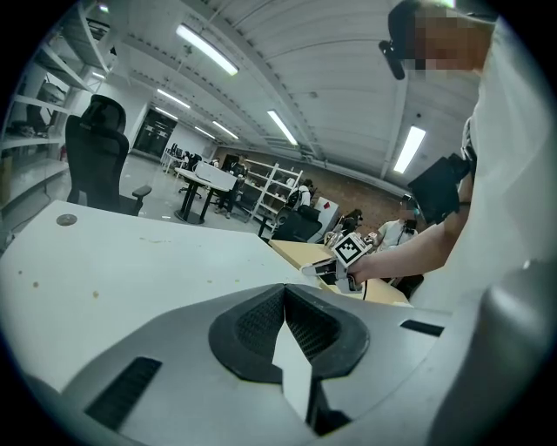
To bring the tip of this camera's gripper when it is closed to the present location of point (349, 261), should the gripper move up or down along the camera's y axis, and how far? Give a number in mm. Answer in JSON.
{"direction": "down", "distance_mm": 52}

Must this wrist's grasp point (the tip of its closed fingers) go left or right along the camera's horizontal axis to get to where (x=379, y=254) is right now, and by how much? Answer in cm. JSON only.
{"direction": "right", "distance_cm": 25.1}

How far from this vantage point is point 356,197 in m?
3.335

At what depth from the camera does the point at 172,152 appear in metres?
4.162

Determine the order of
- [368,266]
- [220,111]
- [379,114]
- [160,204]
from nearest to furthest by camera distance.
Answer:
[368,266] < [379,114] < [160,204] < [220,111]

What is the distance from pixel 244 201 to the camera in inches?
149.73

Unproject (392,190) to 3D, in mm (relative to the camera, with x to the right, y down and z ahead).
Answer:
(2834, -778, 2708)

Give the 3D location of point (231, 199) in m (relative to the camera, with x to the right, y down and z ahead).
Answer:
(-1.194, -0.506, 3.033)

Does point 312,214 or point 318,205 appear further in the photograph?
point 318,205

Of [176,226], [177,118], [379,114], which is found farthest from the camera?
[177,118]

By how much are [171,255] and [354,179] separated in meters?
4.179

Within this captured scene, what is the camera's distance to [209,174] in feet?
6.275

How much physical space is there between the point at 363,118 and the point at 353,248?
8.504 ft

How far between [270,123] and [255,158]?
2.040 metres

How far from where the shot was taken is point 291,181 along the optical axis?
3851 mm

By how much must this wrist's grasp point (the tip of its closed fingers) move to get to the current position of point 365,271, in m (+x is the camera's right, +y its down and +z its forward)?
(0.213, 0.081, 0.191)

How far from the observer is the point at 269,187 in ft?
14.237

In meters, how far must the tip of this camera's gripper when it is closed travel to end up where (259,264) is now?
0.345

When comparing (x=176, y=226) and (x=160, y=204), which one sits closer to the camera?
(x=176, y=226)

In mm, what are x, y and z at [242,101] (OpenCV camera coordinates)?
(-1024, -3133, 2660)

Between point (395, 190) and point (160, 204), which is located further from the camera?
point (395, 190)

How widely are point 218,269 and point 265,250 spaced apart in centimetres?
27.1

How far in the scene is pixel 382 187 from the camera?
2915 millimetres

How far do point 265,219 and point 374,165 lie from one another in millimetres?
3167

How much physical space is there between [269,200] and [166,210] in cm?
295.9

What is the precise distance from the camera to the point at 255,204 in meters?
4.124

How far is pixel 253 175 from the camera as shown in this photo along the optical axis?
4.581 m
